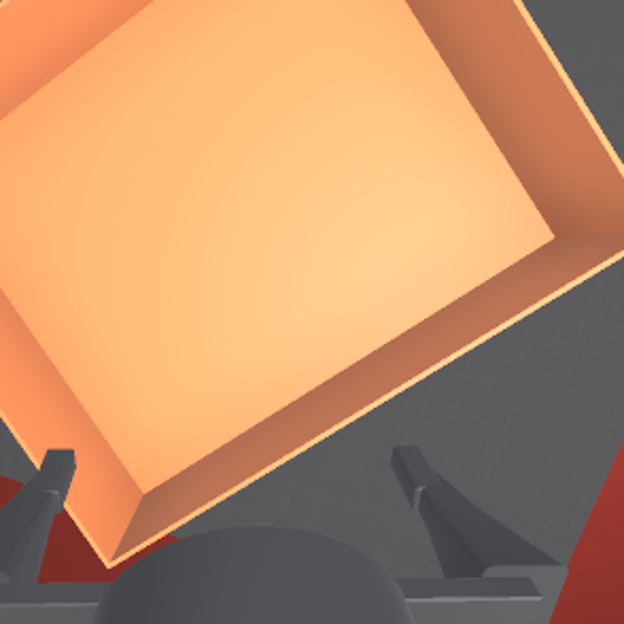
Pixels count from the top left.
The distance from the camera to point (298, 397) is two hundred ninety-six millimetres.
The bin at (240, 160) has a depth from the camera of two hundred eighty-one millimetres.
Point (315, 264) has a depth from the camera of two hundred ninety millimetres.
Measured from the camera, point (436, 421) is three hundred eight millimetres away.
Seen from the camera, point (28, 296) lies at a depth of two hundred seventy-six millimetres.
From the bin at (240, 160) to point (436, 421) it is one hundred seventy-seven millimetres.
